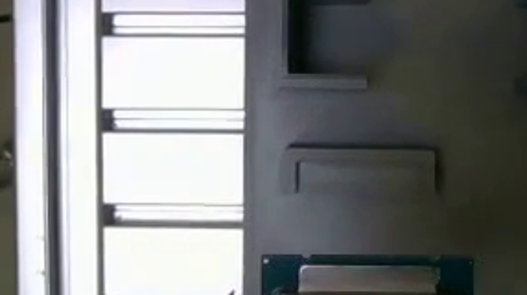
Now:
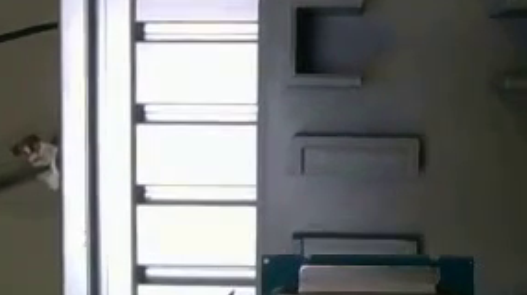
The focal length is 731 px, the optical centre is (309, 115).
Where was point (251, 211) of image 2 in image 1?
[237, 234]
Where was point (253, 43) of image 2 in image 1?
[239, 37]
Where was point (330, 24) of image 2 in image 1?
[330, 15]
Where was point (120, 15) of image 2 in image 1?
[84, 5]
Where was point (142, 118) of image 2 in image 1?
[110, 126]
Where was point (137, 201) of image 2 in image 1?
[104, 222]
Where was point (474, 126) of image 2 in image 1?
[499, 135]
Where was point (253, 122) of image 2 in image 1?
[239, 130]
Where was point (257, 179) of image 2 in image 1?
[243, 197]
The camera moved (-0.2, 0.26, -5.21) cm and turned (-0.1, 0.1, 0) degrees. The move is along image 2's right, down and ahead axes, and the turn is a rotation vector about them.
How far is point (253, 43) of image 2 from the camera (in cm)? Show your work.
In image 1: (239, 37)
Lens distortion: small
Without the rotation = (239, 37) rotated by (0.1, -0.1, 0) degrees = (238, 36)
Disparity in x = 238 − 253 = -15 px
Pixels from centre = 238 − 309 = -71 px
Depth = (focal length × move right − pixels from centre × move ahead) / disparity = (731 × (-0.2) − (-71) × (-5.21)) / (-15) = (-146.2 − 369.91) / (-15) = -516.11 / (-15) = 34.4 cm
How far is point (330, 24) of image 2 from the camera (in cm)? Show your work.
In image 1: (330, 15)
Lens distortion: small
Without the rotation = (330, 15) rotated by (0.1, -0.1, 0) degrees = (329, 14)
Disparity in y = 14 − 24 = -10 px
Pixels from centre = 14 − 115 = -101 px
Depth = (focal length × move down − pixels from centre × move ahead) / disparity = (731 × 0.26 − (-101) × (-5.21)) / (-10) = (190.06 − 526.21) / (-10) = -336.15 / (-10) = 33.6 cm
